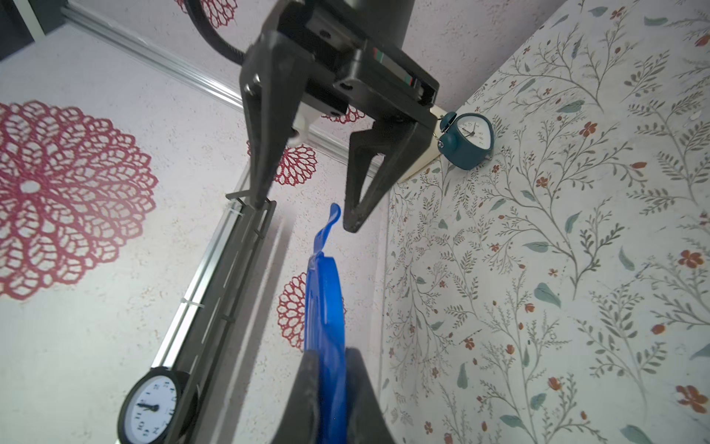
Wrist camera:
[request] Which of the surface at <194, 101> and the surface at <437, 315> is at the front, depth-wise?
[reply] The surface at <437, 315>
[request] Of the two, the surface at <608, 196> and the surface at <610, 360>, which one is farther back?
[reply] The surface at <608, 196>
[request] Which of the surface at <348, 349> and the surface at <612, 337> is the camera farther from?
[reply] The surface at <612, 337>
[request] Estimate the camera's range to the surface at <488, 357>. (Unit: mm)
[reply] ~348 millimetres
